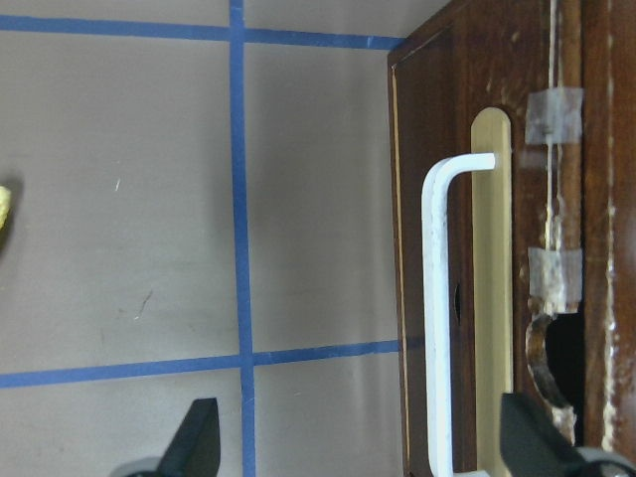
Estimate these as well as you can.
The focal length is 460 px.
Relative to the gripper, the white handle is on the right.
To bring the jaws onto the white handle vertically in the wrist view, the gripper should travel 79 mm up.
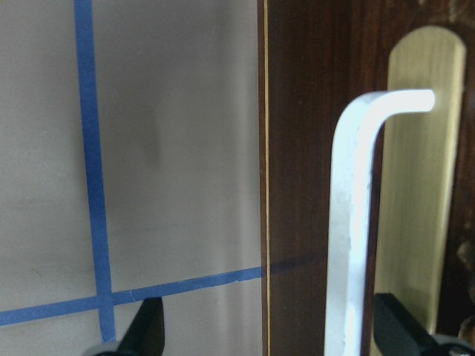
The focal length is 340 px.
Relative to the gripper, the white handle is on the right.
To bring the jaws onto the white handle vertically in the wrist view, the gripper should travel 81 mm up.
